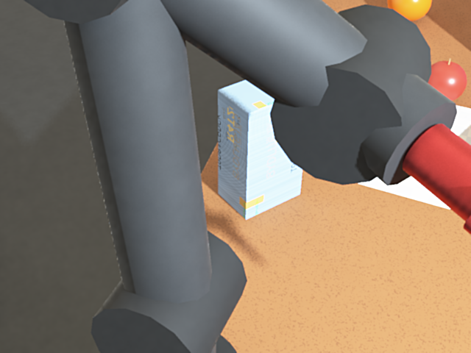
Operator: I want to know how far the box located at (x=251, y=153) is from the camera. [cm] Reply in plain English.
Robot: The depth is 85.7 centimetres.
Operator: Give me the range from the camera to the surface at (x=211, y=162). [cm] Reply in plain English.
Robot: Roughly 101.7 centimetres.
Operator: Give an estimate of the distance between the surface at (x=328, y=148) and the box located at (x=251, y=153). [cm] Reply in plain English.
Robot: ~33.5 centimetres
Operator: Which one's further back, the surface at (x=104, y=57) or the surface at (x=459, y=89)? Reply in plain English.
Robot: The surface at (x=459, y=89).
